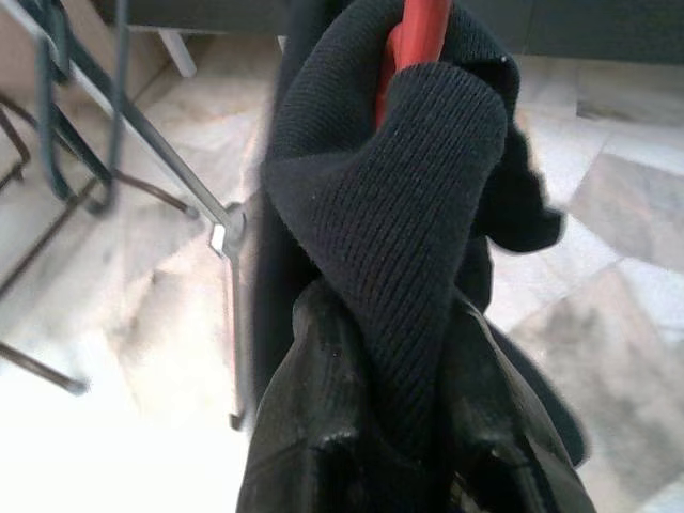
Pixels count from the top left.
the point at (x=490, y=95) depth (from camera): 7 cm
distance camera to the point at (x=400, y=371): 6 cm
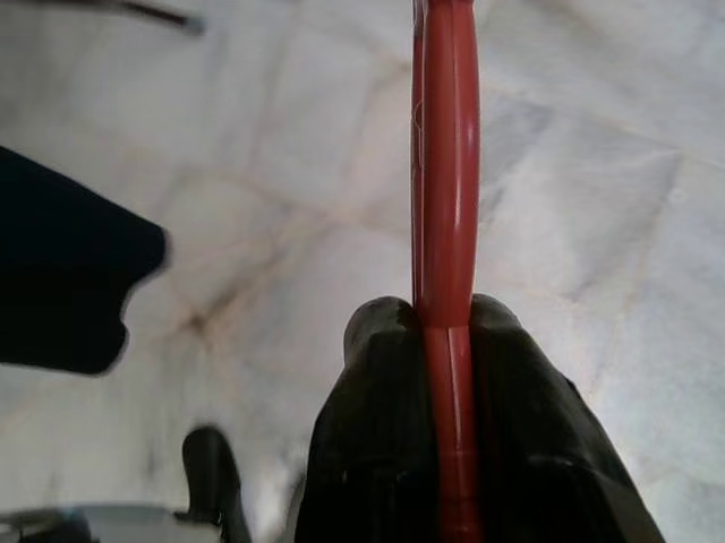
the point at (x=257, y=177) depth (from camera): 72 cm
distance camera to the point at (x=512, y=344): 7 cm
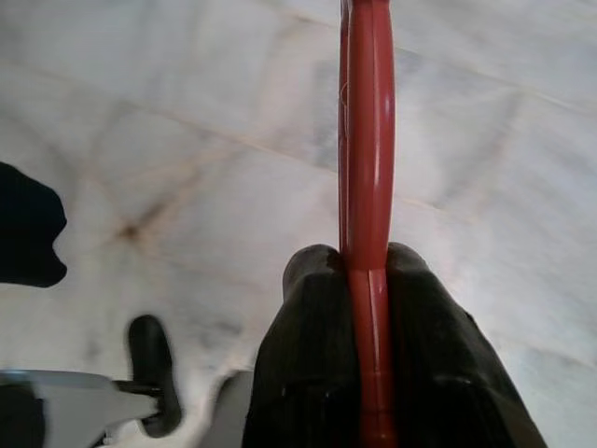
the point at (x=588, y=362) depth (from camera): 58 cm
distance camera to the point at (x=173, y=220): 66 cm
